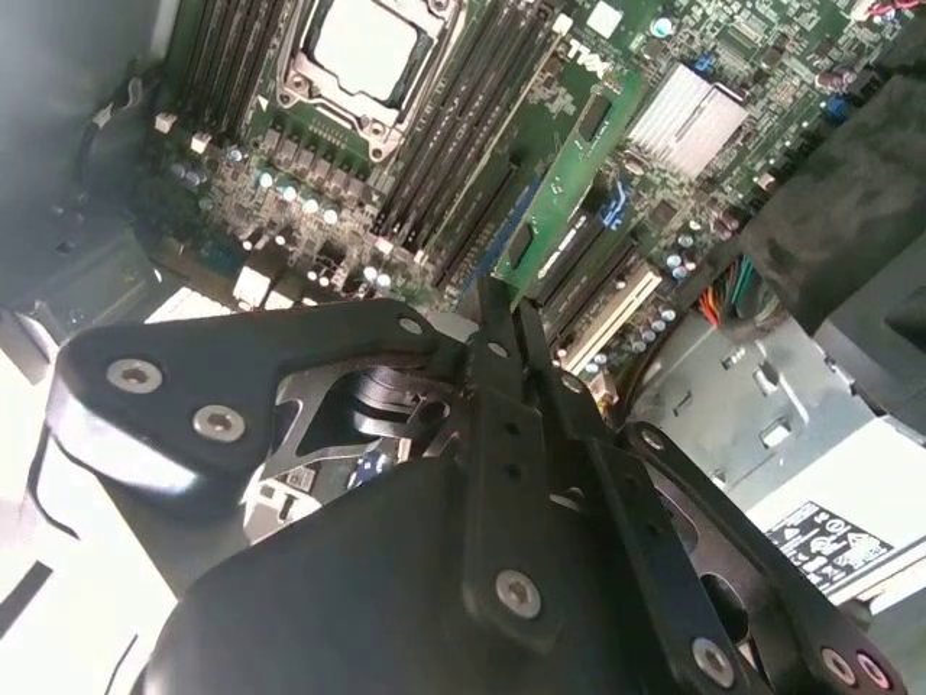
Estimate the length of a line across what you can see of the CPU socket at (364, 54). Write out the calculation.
Actual size ≈ 7.2 cm
Endpoints: (301, 25), (433, 87)
Size in pixels = √((433 − 301)² + (87 − 25)²) = 146 px
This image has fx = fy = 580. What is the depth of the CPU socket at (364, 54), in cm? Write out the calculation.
Distance from the camera = focal length × actual size / size in pixels = 580 × 7.2 / 146 = 28.6 cm
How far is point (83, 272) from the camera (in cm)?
27.0
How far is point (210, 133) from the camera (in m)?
0.313
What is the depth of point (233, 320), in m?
0.092
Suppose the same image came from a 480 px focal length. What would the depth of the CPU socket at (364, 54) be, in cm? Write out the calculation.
Distance from the camera = focal length × actual size / size in pixels = 480 × 7.2 / 146 = 23.7 cm
